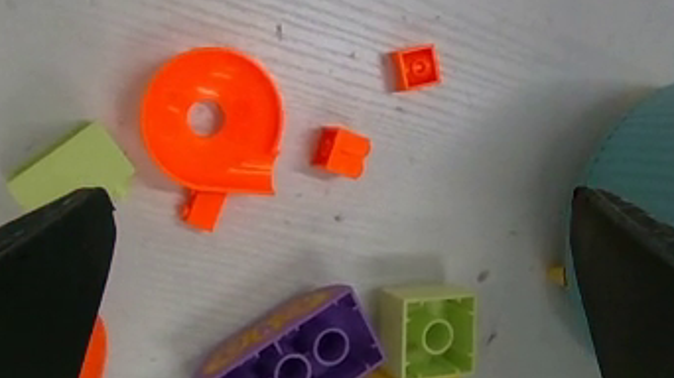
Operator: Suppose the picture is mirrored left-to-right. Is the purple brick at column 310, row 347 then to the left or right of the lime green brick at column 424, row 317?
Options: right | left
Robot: right
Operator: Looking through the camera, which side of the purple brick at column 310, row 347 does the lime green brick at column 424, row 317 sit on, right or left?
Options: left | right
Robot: right
